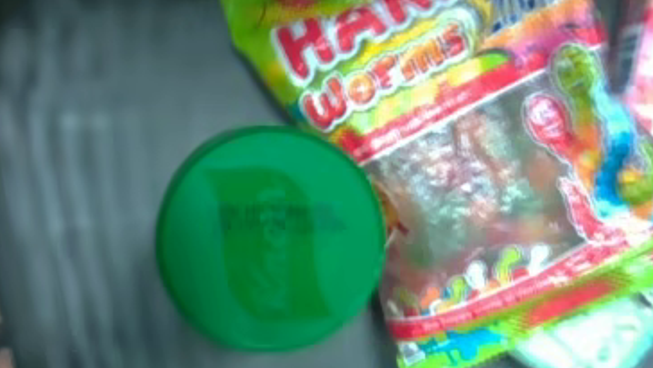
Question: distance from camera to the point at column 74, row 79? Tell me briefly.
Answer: 23.2 centimeters from the camera.

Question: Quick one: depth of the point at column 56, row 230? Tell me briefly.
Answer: 23.4 centimeters from the camera.

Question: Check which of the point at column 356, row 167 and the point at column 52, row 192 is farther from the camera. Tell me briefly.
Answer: the point at column 52, row 192

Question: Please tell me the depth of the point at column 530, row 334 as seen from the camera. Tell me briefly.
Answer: Maybe 22.7 centimeters.

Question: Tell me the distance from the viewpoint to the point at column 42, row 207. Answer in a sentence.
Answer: Its depth is about 23.2 centimeters.

